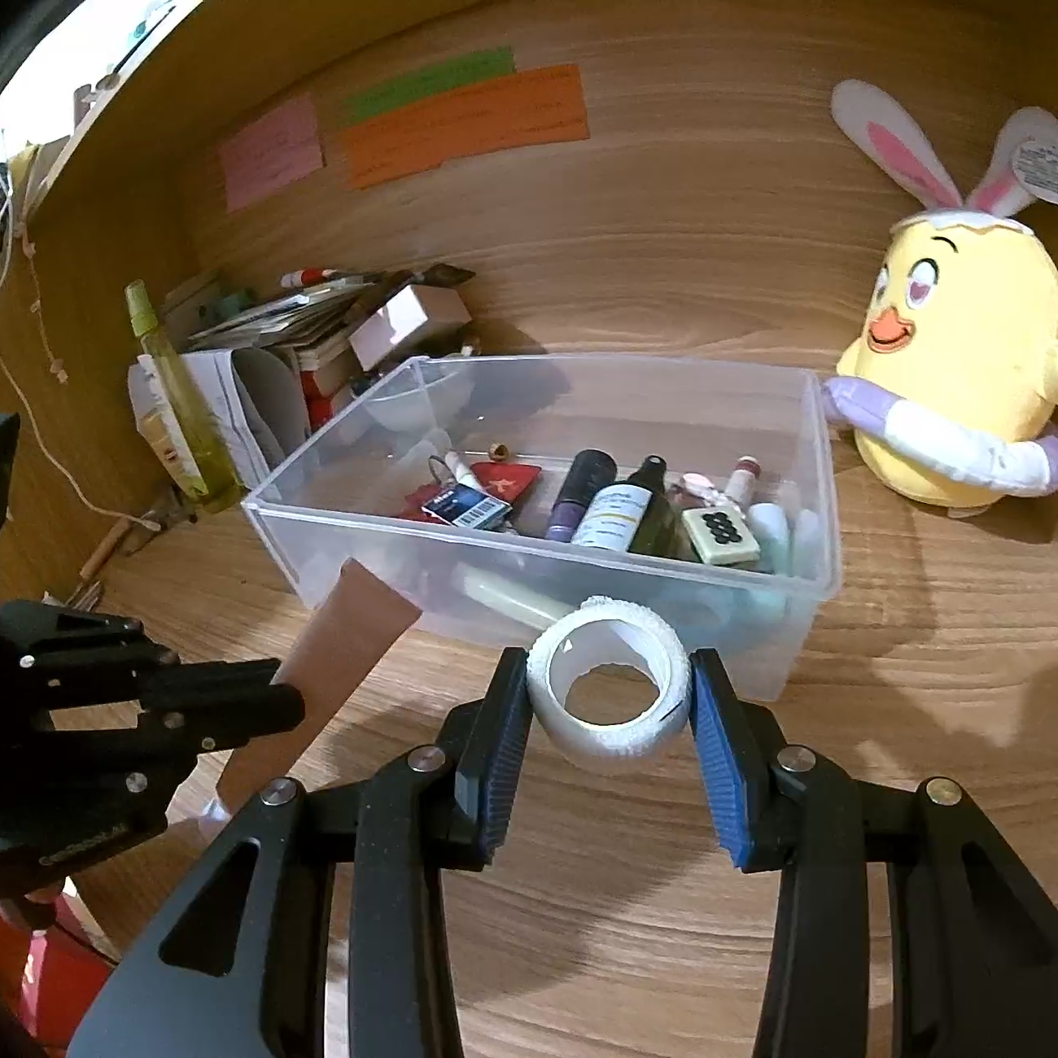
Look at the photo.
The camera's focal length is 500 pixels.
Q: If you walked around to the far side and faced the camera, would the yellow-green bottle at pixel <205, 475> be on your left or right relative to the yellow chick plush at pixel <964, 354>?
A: right
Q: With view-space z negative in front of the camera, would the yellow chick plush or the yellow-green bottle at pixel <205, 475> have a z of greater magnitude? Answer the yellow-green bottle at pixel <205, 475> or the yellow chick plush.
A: the yellow-green bottle
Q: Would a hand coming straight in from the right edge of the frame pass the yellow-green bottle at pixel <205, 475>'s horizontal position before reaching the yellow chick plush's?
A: no
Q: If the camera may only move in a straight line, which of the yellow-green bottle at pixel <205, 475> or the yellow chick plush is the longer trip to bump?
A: the yellow-green bottle
